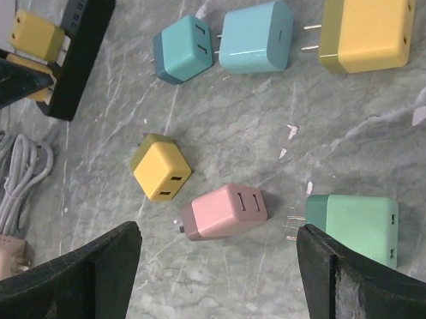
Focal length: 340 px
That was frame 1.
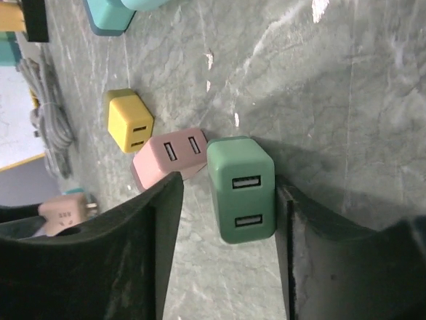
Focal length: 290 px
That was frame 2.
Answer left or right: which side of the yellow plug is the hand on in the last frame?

Right.

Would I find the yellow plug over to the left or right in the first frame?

Right.

